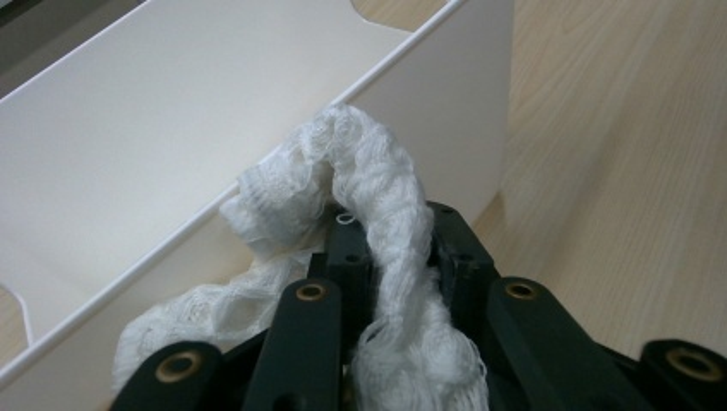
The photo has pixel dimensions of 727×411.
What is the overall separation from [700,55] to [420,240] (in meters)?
0.301

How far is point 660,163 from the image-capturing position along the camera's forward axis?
221 mm

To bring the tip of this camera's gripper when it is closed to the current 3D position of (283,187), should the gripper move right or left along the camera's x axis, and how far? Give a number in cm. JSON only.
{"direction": "left", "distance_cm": 2.9}

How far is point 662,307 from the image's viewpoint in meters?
0.179

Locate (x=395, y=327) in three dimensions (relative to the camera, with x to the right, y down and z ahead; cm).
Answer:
(0.6, 2.4, 7.4)

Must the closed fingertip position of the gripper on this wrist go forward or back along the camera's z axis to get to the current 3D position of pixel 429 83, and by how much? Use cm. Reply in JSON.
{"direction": "forward", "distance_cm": 2.4}

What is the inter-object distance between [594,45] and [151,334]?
0.347m

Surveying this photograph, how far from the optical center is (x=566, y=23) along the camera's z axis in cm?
31.6

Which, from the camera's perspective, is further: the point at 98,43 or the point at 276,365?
the point at 98,43

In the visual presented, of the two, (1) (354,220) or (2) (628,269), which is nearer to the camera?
(1) (354,220)

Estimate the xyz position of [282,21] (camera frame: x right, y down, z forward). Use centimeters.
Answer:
(-5.7, -12.9, 25.8)

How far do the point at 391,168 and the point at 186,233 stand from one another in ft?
0.171

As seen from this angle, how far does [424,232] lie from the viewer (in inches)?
3.45

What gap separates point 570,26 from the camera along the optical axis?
12.26 inches

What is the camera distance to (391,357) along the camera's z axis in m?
0.070

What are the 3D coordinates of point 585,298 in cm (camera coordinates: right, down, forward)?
(11.5, 4.8, 19.2)

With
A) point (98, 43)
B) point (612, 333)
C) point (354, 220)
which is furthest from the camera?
point (98, 43)

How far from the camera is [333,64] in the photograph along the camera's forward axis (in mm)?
270

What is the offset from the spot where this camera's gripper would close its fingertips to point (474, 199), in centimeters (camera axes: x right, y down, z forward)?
(5.6, -1.1, 10.8)

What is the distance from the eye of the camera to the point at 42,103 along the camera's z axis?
8.77 inches

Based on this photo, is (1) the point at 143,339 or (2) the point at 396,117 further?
(2) the point at 396,117

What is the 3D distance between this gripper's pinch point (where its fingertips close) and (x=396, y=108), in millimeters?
43

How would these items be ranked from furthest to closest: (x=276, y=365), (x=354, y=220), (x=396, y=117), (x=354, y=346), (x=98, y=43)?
(x=98, y=43), (x=396, y=117), (x=354, y=220), (x=354, y=346), (x=276, y=365)

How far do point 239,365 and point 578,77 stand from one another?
0.307 metres

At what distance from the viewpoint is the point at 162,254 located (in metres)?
0.087

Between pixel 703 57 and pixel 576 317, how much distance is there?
21.4 centimetres

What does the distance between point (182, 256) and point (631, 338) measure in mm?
199
